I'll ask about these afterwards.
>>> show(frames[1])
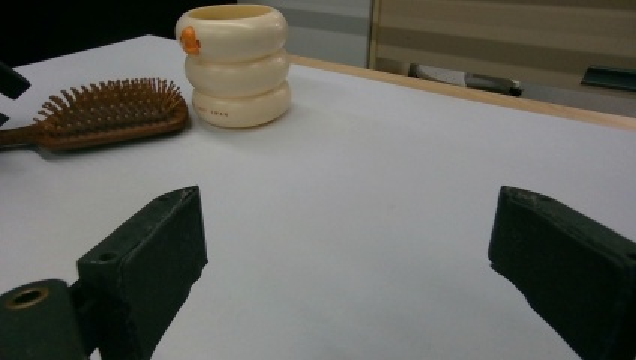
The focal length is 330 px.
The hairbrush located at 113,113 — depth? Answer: around 29.2 centimetres
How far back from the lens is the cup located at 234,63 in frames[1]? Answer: around 28.3 centimetres
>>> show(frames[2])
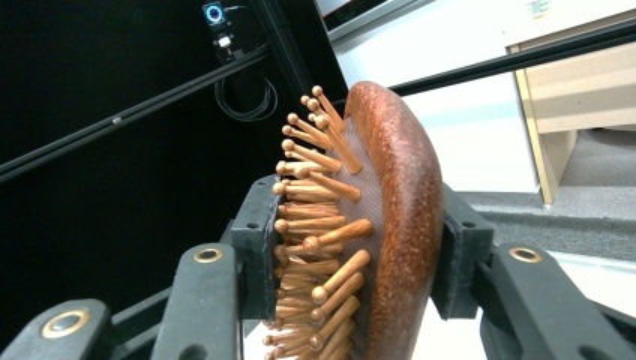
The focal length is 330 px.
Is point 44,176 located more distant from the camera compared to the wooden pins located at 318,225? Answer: yes
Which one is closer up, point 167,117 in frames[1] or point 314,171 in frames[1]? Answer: point 314,171 in frames[1]
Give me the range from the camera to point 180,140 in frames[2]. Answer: around 122.4 centimetres
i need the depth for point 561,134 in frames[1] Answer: around 31.0 centimetres
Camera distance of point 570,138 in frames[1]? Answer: around 30.3 centimetres
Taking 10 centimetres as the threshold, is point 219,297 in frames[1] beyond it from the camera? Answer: yes
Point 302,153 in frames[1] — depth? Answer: around 28.6 centimetres
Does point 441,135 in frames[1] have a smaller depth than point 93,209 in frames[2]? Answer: yes
